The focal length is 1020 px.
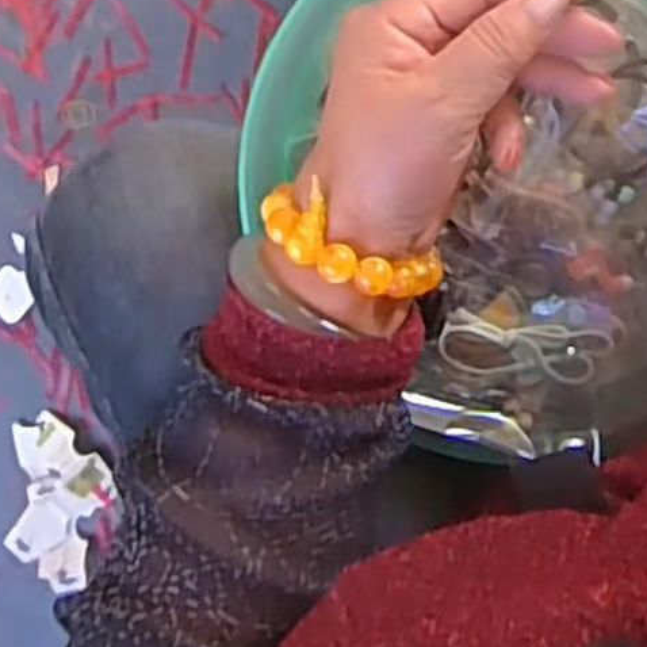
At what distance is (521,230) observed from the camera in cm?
43.1

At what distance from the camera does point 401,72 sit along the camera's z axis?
331 millimetres

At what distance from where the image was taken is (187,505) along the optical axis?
368 millimetres

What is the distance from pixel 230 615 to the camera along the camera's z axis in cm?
37.7

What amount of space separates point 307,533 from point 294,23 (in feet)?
0.624

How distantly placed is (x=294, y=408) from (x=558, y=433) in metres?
0.144

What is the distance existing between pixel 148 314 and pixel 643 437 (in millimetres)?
214

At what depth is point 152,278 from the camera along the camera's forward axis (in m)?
0.408

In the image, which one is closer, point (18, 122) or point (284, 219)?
point (284, 219)

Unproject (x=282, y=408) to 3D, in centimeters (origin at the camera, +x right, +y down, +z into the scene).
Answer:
(-1.4, 2.8, 35.2)

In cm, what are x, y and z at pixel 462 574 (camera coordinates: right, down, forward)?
(4.4, 7.9, 32.7)

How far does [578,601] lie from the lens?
0.302 metres

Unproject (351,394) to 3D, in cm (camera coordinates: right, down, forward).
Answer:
(1.0, 2.5, 36.2)

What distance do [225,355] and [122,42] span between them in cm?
58.0

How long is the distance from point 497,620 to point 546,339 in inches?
5.89

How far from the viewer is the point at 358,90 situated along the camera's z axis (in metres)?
0.335

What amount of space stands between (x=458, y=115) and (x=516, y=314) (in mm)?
130

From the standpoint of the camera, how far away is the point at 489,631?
0.988 ft

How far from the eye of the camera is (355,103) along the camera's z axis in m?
0.334
